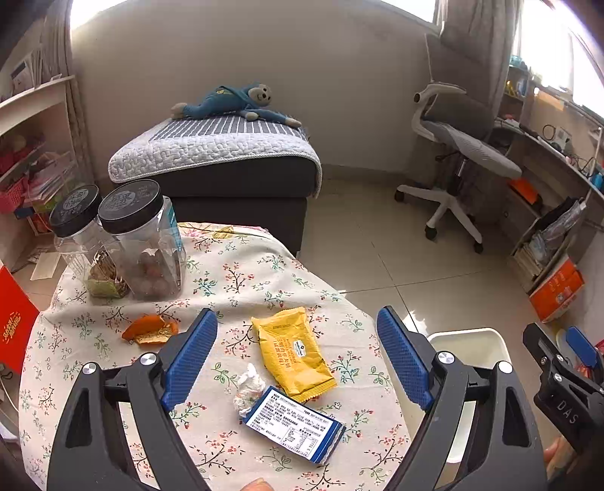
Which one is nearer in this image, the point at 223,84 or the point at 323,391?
the point at 323,391

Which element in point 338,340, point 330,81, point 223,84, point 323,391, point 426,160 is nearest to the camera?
point 323,391

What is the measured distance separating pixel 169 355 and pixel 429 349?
3.97 inches

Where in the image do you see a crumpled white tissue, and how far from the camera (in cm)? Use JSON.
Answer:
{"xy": [249, 389], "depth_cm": 21.2}

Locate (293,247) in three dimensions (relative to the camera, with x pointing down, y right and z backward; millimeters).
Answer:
(-8, -12, -716)

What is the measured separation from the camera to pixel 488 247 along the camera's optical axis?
985 mm

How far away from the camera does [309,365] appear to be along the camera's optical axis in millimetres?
256

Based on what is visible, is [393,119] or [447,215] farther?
[447,215]

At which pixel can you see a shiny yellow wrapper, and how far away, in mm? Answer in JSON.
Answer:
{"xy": [293, 353], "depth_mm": 269}

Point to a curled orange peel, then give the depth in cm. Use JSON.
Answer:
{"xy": [149, 331], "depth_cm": 26.0}

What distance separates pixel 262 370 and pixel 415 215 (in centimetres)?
110.9

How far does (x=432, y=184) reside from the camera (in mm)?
1211

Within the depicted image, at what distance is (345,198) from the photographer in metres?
1.114

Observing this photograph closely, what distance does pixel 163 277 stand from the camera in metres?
0.290

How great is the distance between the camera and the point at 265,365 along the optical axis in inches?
9.95

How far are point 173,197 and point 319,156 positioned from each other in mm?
851

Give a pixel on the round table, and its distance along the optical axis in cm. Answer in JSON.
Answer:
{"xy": [234, 264], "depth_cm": 36.8}

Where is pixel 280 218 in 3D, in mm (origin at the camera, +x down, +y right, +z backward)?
(-85, -45, -623)

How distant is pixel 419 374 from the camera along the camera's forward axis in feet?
0.218

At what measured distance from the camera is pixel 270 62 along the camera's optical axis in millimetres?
780

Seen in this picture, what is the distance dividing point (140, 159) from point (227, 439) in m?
0.587
